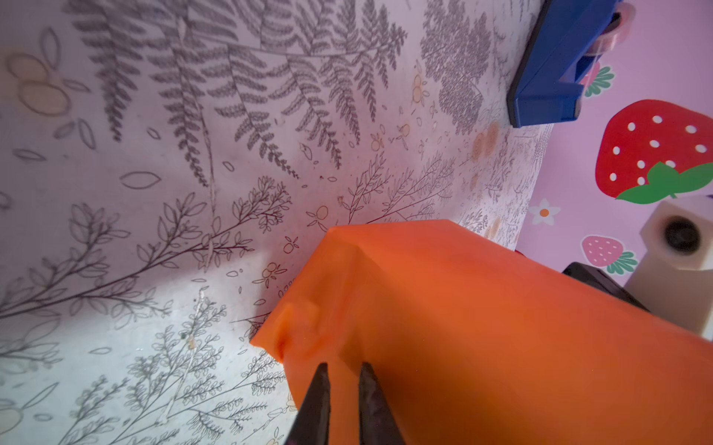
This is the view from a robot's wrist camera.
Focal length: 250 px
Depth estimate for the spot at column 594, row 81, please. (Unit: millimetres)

Its depth is about 515 millimetres.

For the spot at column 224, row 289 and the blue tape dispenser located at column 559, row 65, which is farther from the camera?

The blue tape dispenser located at column 559, row 65, I'd say.

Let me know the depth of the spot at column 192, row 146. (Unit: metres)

Maybe 0.090 metres.

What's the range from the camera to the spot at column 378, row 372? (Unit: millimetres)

The depth is 96 millimetres.

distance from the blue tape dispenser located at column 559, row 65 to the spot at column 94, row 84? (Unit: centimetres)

The distance is about 38.1 centimetres.

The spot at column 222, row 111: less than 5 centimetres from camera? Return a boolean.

False

